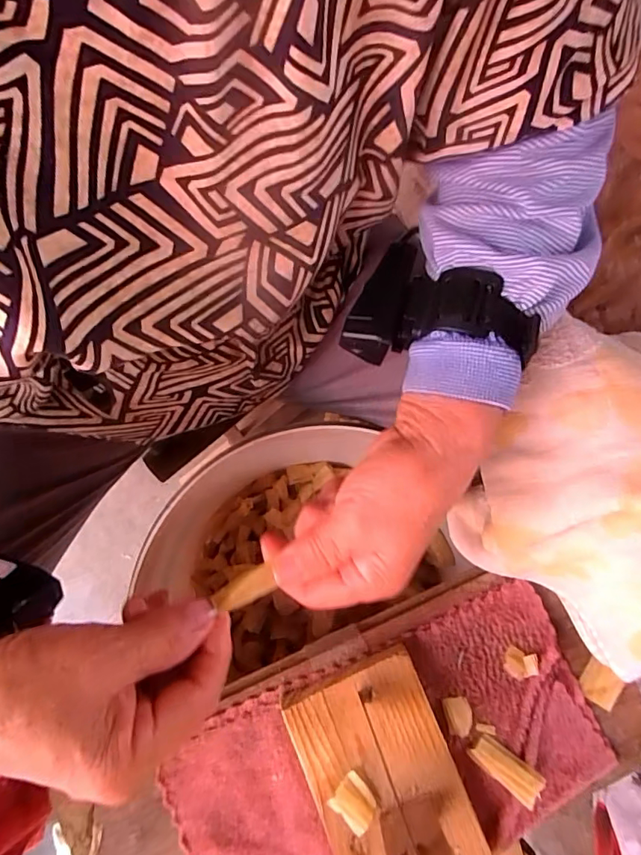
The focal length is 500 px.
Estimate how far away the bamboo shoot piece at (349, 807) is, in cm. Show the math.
Edges: (338, 785), (373, 823)
Actual size ~ 3.2 cm
Apparent size = sqrt((373 - 338)**2 + (823 - 785)**2) = 52 px
Distance = focal length * actual size / apparent size = 500 * 3.2 / 52 = 30.8 cm
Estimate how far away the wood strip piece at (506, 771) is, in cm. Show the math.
Edges: (474, 740), (540, 797)
Actual size ~ 5.7 cm
Apparent size = sqrt((540 - 474)**2 + (797 - 740)**2) = 87 px
Distance = focal length * actual size / apparent size = 500 * 5.7 / 87 = 32.8 cm
